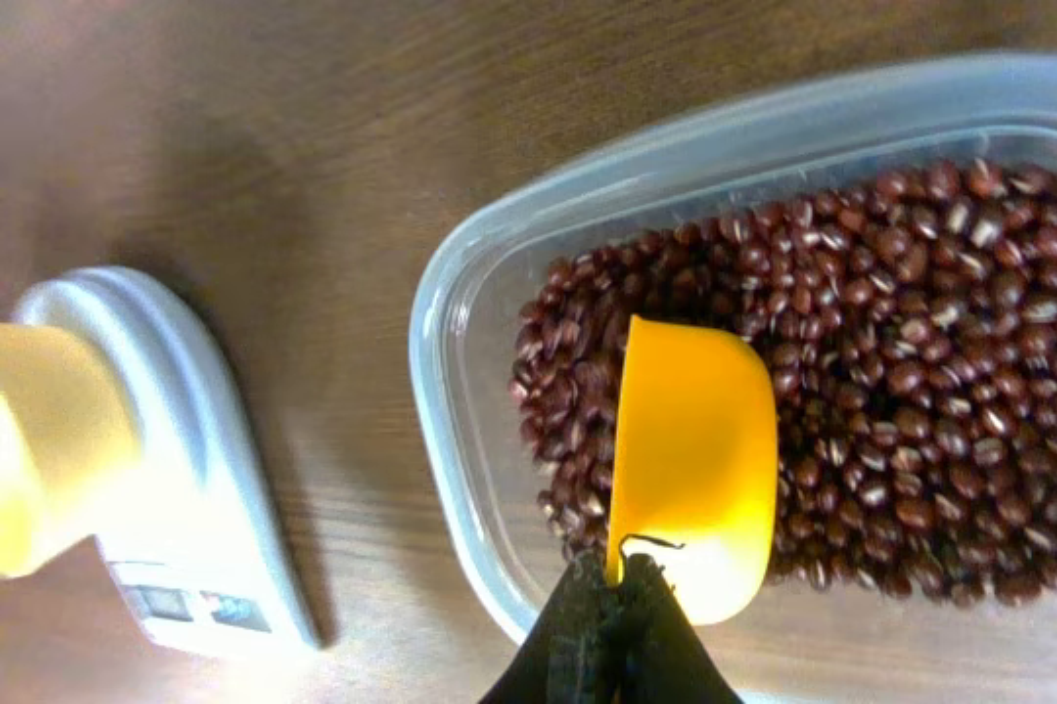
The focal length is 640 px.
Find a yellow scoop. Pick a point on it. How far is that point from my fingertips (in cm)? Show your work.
Where the fingertips would meet: pixel (619, 584), depth ≈ 9.5 cm
Yellow scoop: pixel (697, 442), depth ≈ 11.7 cm
Forward = object depth − fingertip depth = 11.7 − 9.5 = 2.2 cm
Right of the fingertips ≈ 1.4 cm
Down from the fingertips ≈ -1.8 cm
Straight-line distance = √(forward² + right² + down²) = √(2.2² + 1.4² + (-1.8)²) = 3.2 cm
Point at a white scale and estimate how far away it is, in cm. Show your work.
Position in the image: (198, 564)
Edges: (93, 268), (237, 656)
Size in the image = √((237 − 93)² + (656 − 268)²) = 414 px
Actual size ≈ 21.9 cm
Distance from the camera = focal length × actual size ÷ size in the image = 640 × 21.9 ÷ 414 = 33.9 cm
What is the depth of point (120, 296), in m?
0.30
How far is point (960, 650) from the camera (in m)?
0.18
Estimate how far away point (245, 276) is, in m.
0.30
